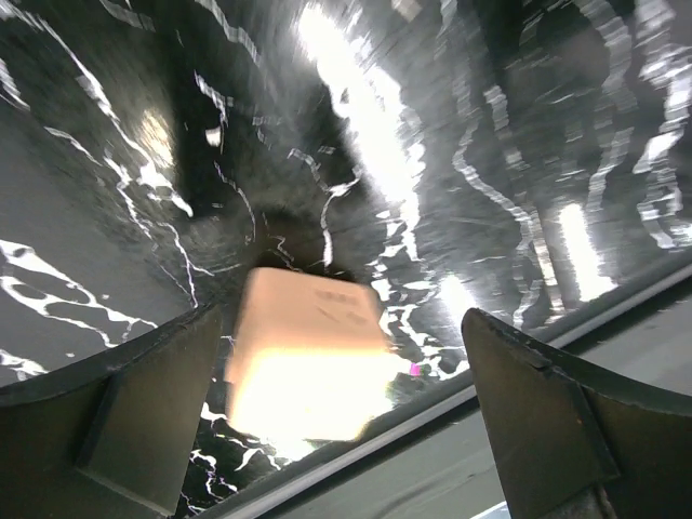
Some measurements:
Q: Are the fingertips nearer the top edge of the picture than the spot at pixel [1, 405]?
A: Yes.
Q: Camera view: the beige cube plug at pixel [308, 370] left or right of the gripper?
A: I'm going with left.
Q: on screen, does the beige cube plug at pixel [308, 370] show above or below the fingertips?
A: The beige cube plug at pixel [308, 370] appears below the fingertips in the picture.
